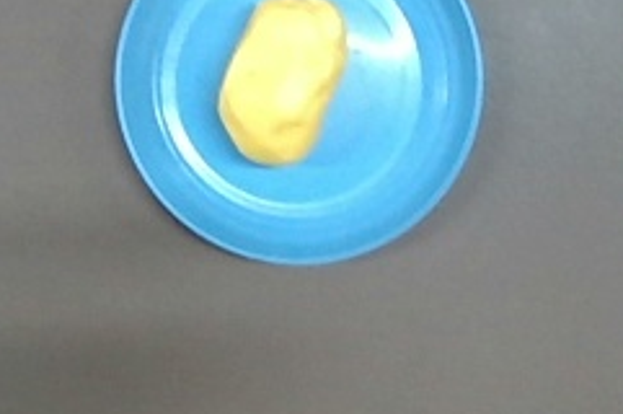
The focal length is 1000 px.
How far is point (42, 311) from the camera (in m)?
0.57
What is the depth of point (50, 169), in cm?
56.3
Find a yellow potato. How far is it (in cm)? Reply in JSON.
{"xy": [283, 71], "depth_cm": 50.5}
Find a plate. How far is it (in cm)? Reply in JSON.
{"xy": [399, 130], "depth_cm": 55.5}
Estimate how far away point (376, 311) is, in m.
0.57
